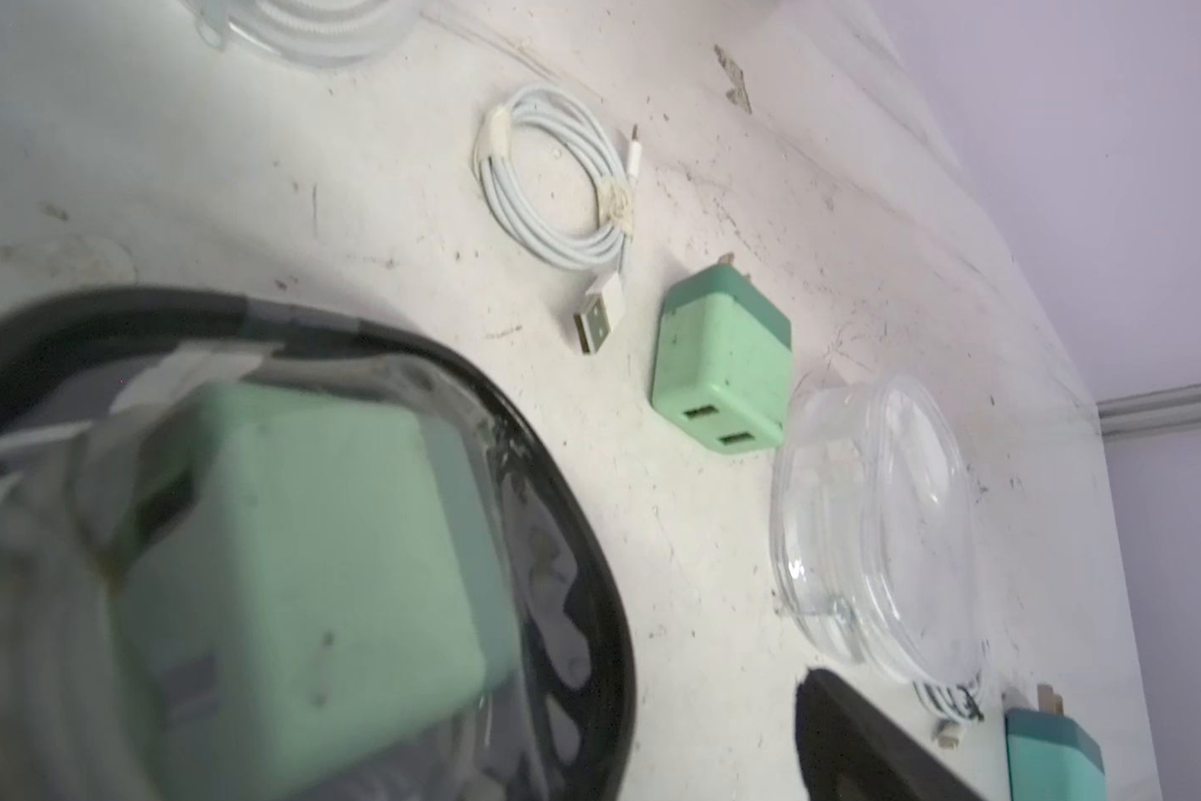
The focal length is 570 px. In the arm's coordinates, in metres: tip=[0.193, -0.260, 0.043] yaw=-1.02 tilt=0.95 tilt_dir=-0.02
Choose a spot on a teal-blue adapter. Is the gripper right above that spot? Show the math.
Teal-blue adapter: pixel (1052, 778)
Where the gripper would land: (436, 677)
Gap right in the image ≈ 0.312 m
Gap up in the image ≈ -0.072 m
Image right, in the arm's axes = (cos(yaw), sin(yaw)) = (cos(-1.02), sin(-1.02)) = (0.523, -0.852)
Image up, in the arm's axes = (-sin(yaw), cos(yaw)) = (0.852, 0.523)
Move = gap right × image right + gap up × image up = 0.312 × (0.523, -0.852) + (-0.072) × (0.852, 0.523) = (0.102, -0.303) m
Goal = tip + move = (0.193, -0.260) + (0.102, -0.303) = (0.295, -0.563) m
Distance to move = √(0.102² + (-0.303)²) = 0.320 m
Lined up (within 0.02 m)? 0.320 ≥ 0.02, so no
